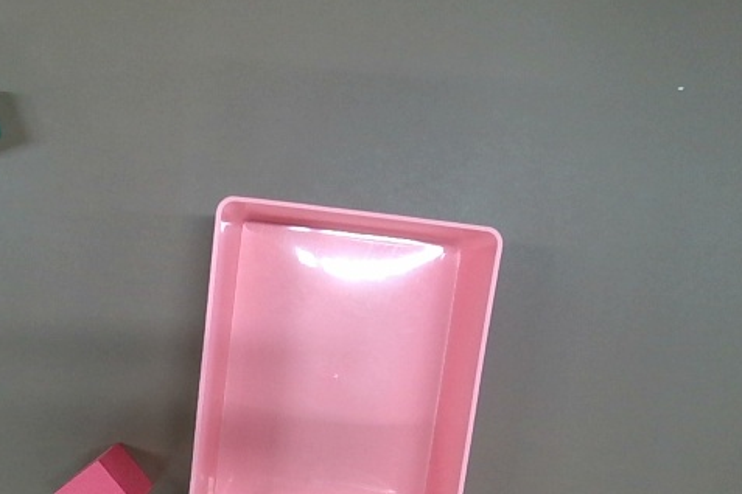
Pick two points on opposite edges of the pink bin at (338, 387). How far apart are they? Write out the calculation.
Real span ≈ 24.3 cm
Edges: (200, 375), (477, 409)
Span in pixels = √((477 - 200)² + (409 - 375)²) = 279 px
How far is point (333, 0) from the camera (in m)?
0.565
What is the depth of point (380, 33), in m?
0.568
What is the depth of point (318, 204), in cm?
59.1
